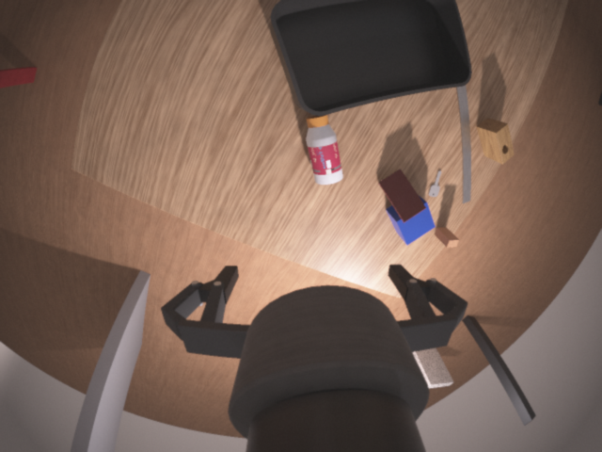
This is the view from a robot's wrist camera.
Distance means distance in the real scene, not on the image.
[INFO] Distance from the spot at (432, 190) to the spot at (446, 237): 4 in
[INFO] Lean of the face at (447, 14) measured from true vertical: 0 degrees
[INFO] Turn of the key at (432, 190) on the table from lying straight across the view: 83 degrees
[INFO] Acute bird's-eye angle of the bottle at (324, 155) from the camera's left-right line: 78 degrees
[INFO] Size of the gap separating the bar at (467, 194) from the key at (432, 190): 2 in
